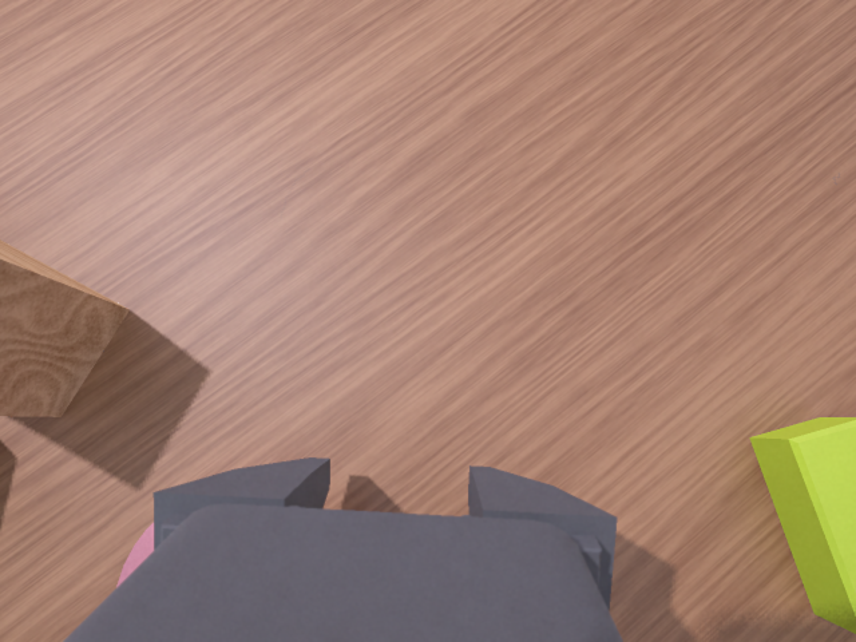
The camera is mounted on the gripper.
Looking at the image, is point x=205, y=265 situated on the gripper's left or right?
left
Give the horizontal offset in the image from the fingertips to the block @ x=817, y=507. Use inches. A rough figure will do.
right by 5 inches
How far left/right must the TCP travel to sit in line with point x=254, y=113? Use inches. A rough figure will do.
left by 2 inches
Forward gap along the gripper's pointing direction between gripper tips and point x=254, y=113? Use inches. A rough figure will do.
about 2 inches
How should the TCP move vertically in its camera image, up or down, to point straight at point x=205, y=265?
up
